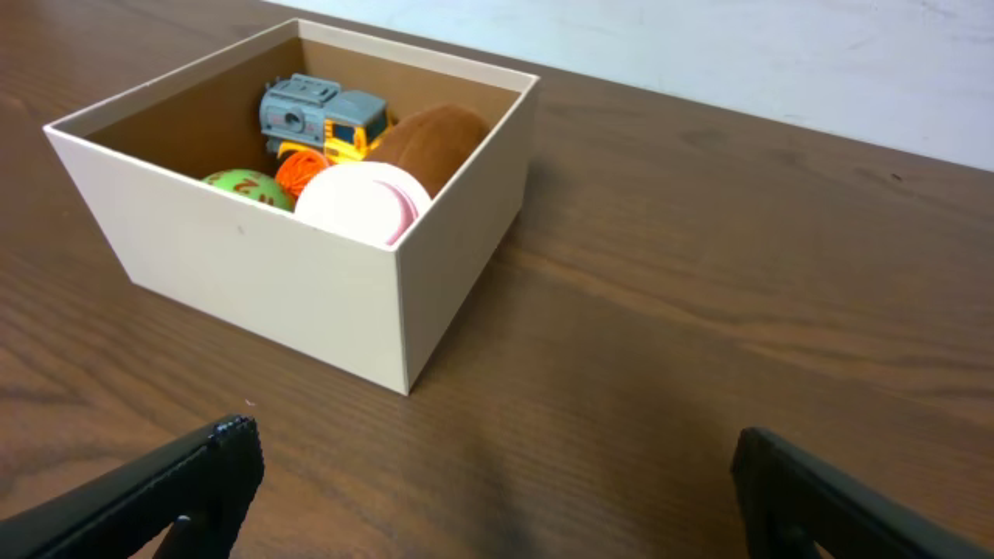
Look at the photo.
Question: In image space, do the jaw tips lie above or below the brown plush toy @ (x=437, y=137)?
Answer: below

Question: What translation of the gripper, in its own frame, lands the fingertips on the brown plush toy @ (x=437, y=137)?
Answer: 3.2 cm left, 2.5 cm up, 21.7 cm forward

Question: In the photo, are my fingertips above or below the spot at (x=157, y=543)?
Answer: above

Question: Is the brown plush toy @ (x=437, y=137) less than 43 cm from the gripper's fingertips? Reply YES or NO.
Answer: YES

